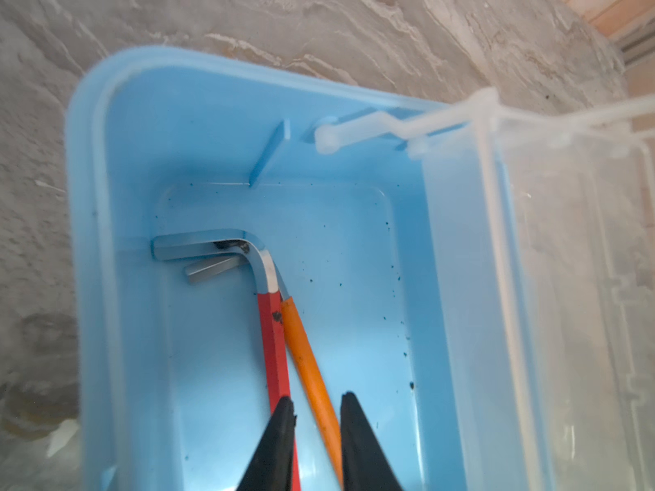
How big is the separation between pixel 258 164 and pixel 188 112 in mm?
43

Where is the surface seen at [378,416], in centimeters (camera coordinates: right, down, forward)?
(3.0, 9.6, 16.3)

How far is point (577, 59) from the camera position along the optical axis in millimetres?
359

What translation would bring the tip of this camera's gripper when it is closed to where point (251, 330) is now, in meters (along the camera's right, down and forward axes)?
(-0.034, -0.013, 0.044)

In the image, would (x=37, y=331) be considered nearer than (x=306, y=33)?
Yes

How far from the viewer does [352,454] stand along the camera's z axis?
0.069 m

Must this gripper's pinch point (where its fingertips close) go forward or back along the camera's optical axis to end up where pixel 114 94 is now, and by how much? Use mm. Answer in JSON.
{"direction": "back", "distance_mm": 28}

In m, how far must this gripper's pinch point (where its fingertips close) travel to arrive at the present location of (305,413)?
0.058

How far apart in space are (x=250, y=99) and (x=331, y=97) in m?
0.026

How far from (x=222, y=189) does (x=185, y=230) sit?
26 mm

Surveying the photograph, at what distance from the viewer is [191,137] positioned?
98 mm

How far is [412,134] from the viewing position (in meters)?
0.096

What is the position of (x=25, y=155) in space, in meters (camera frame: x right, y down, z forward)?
(-0.122, -0.034, 0.106)

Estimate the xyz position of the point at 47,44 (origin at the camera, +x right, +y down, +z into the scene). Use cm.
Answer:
(-12.0, -8.0, 11.4)

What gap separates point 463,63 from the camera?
24.9 centimetres

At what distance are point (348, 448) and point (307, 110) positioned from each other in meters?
0.097

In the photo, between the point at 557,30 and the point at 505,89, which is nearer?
the point at 505,89

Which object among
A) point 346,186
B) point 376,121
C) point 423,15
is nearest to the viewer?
point 376,121

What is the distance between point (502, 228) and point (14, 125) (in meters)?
0.181

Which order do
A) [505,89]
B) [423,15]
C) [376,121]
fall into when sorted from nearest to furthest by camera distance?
[376,121] < [423,15] < [505,89]

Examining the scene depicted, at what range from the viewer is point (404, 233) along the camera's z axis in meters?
0.183

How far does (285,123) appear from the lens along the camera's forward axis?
0.097 metres

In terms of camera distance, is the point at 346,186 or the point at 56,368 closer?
the point at 56,368

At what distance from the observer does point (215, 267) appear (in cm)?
12.8

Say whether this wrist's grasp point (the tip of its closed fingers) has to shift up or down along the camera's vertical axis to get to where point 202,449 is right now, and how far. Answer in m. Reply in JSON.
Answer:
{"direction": "down", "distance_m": 0.032}

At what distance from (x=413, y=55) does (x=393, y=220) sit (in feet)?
0.424

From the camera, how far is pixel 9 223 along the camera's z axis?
0.333 ft
